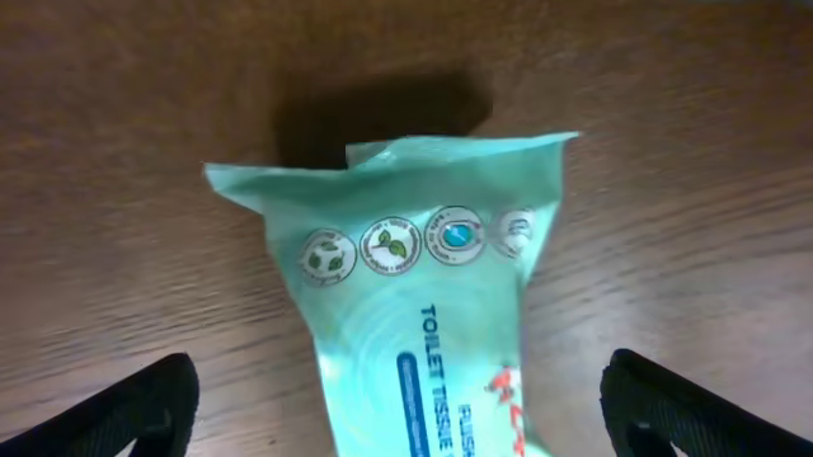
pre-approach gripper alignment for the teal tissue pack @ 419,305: Right by 0.004 m, up by 0.013 m.
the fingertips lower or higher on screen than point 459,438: Higher.
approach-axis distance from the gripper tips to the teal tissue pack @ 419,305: 0.010 m.
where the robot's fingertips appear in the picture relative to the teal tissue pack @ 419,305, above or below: Below.
